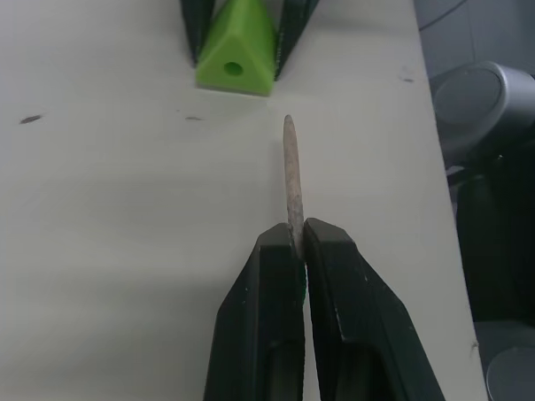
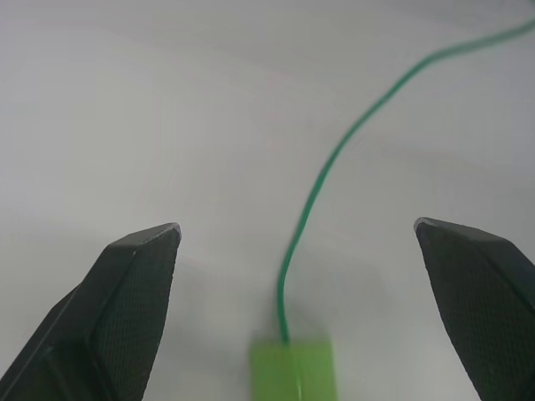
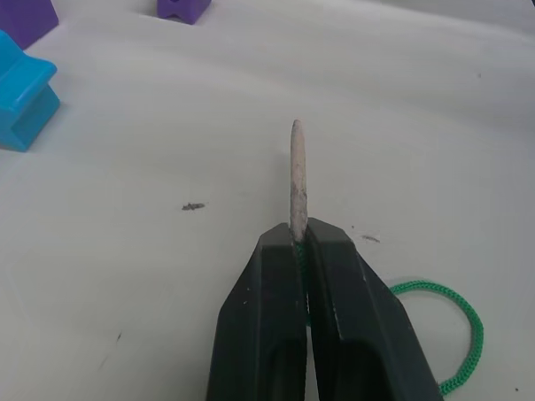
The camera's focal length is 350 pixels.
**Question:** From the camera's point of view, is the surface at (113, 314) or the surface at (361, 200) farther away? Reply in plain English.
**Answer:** I'd go with the surface at (361, 200).

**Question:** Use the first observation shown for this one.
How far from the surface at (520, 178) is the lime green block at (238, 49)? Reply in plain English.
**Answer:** Straight line: 30 cm.

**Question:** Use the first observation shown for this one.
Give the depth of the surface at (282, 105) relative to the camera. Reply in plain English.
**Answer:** Roughly 15 cm.

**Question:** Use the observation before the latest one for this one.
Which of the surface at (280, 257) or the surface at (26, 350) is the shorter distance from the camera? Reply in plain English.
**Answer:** Going with the surface at (26, 350).

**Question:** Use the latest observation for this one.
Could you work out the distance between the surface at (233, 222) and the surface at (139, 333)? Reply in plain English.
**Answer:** Just about 4 cm.

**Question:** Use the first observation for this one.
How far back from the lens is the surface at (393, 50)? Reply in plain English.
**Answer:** 17 cm, roughly.

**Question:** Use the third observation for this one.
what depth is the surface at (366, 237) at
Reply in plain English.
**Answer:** 12 cm from the camera.

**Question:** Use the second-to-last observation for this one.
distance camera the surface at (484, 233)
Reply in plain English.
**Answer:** It's roughly 8 cm from the lens.

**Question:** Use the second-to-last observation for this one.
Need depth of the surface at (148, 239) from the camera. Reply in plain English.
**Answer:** About 8 cm.

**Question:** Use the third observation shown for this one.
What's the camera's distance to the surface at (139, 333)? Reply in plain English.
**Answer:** Roughly 9 cm from the viewpoint.

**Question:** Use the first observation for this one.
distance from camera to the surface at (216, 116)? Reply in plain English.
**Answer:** The camera is 15 cm from the surface at (216, 116).

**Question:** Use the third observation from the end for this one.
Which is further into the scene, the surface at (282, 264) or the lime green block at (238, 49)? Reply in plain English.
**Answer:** The lime green block at (238, 49) is more distant.

